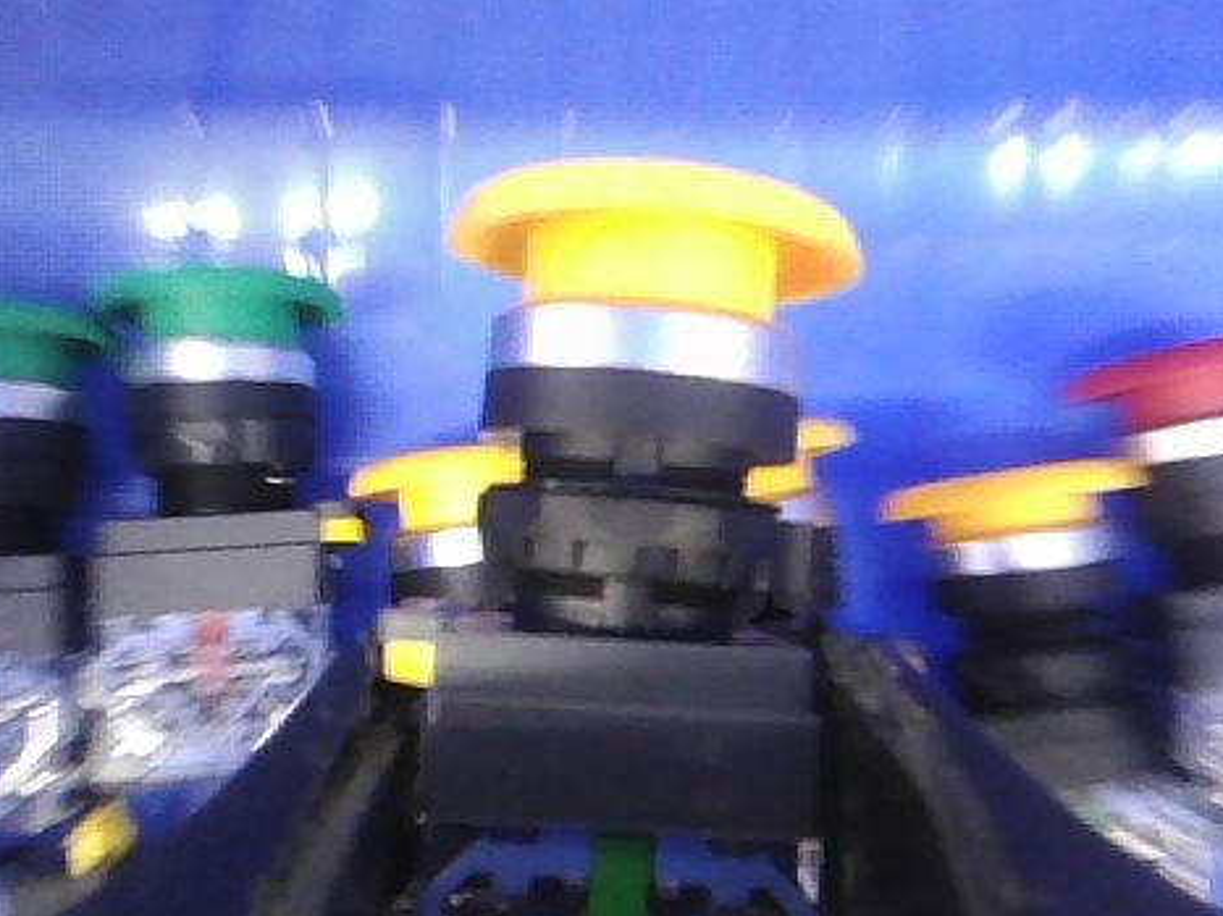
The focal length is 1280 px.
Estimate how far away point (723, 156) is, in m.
0.237
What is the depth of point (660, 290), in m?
0.110
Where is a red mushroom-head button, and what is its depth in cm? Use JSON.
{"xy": [1198, 381], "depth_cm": 20.1}
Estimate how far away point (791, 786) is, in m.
0.104
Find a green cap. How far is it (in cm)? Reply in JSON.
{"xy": [224, 303], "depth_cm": 19.5}
